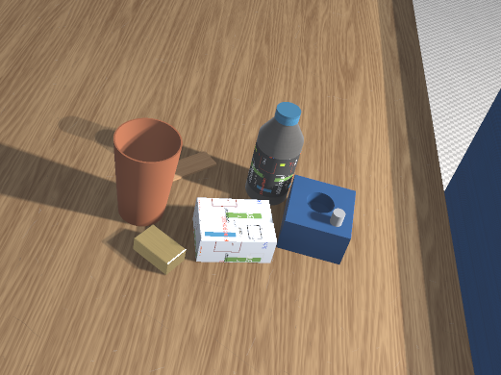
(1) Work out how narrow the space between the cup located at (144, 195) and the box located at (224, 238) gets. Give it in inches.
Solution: 1.3 in
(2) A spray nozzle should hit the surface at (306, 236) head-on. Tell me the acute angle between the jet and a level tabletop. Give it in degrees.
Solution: 0 degrees
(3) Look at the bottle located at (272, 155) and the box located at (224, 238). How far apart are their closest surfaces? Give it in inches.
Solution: 1.1 in
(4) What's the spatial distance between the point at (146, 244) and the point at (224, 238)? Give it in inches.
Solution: 3.5 in
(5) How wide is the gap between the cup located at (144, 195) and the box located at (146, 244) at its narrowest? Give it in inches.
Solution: 0.5 in
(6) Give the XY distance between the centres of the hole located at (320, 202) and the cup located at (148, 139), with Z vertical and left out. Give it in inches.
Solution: 8.4 in
